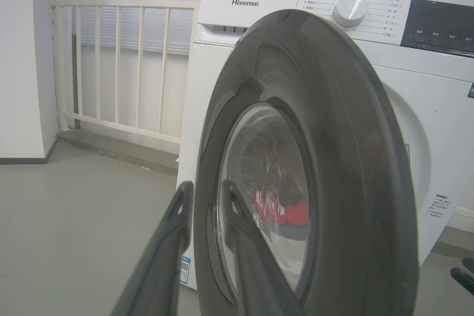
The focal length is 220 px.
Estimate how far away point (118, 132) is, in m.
1.748
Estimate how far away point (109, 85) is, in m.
1.541
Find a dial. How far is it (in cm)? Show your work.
Pixel: (351, 9)
Edges: (333, 11), (367, 11)
Span in pixels = 367 - 333 = 34 px
Real span ≈ 5.6 cm
Depth = focal length × real span / span in pixels = 220 × 5.6 / 34 = 36.2 cm
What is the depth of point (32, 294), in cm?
63.8
